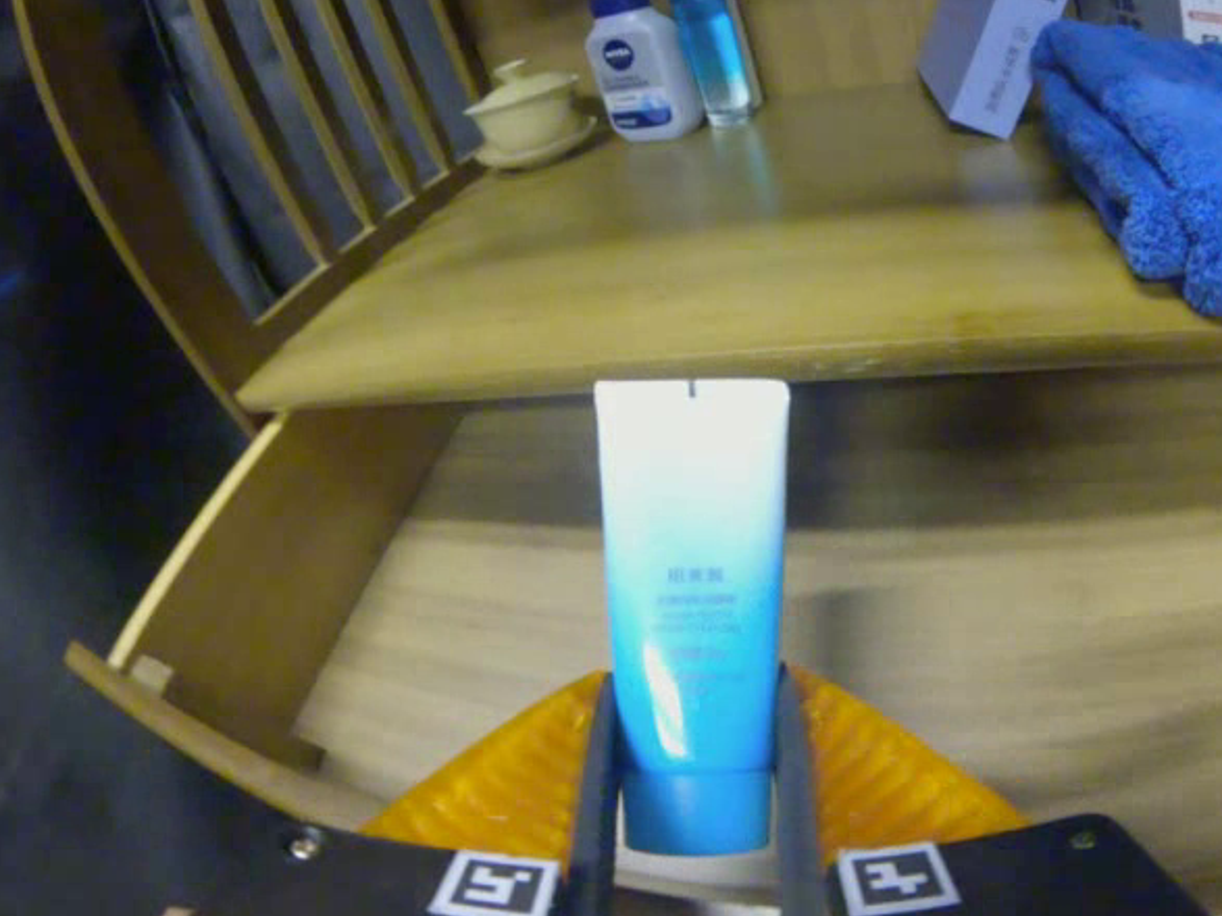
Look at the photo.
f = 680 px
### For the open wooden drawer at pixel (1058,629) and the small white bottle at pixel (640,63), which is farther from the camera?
small white bottle

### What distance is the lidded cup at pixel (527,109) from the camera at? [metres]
0.378

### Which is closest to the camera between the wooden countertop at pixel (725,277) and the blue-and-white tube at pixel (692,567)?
blue-and-white tube

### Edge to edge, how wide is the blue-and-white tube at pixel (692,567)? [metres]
0.032

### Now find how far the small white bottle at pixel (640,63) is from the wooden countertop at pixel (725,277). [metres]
0.230

